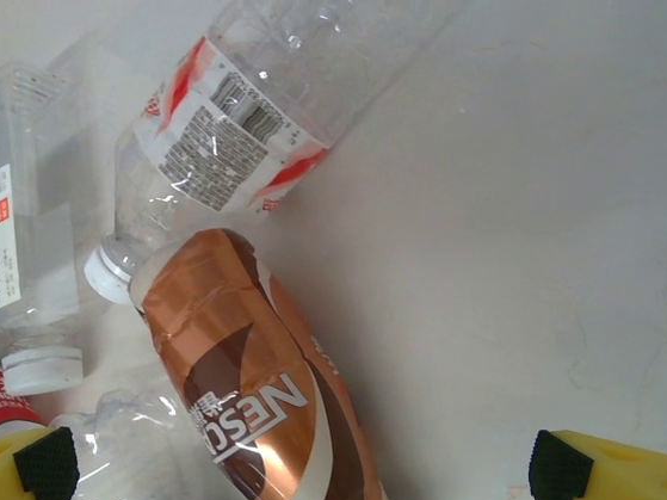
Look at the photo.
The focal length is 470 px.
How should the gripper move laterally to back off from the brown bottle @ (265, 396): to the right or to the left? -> right
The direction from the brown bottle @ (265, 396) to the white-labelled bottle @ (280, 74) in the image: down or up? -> up
